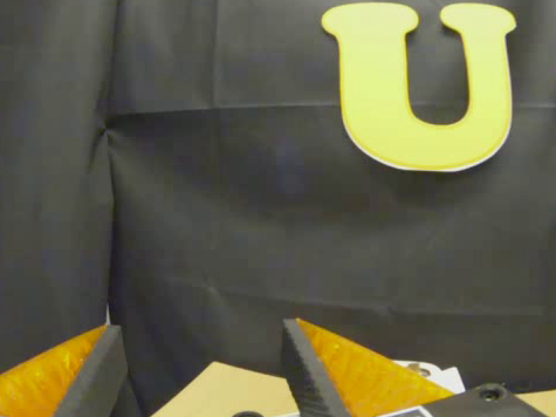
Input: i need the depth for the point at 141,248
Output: It's roughly 80.8 cm from the lens.
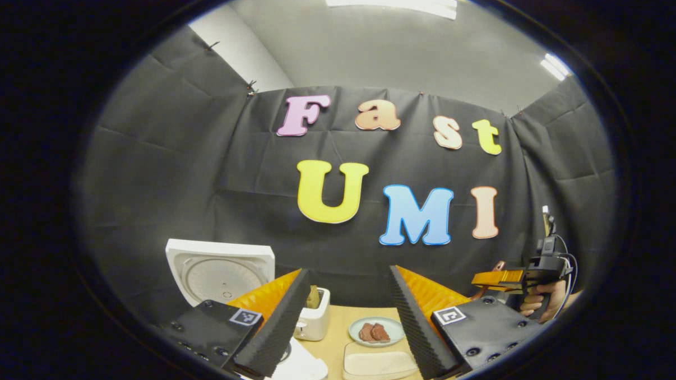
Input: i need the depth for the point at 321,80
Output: It's roughly 245.4 cm from the lens.
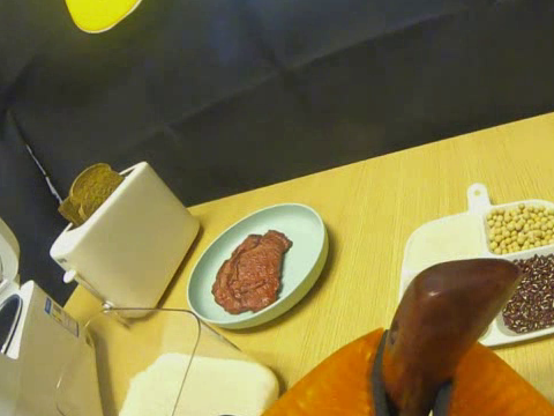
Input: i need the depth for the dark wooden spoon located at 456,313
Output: It's roughly 7.3 cm from the lens.
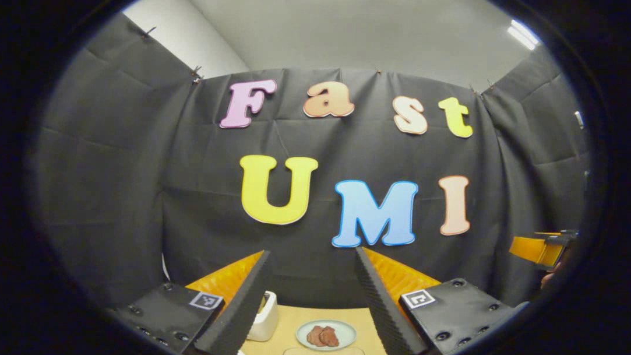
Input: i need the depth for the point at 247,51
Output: It's roughly 206.4 cm from the lens.
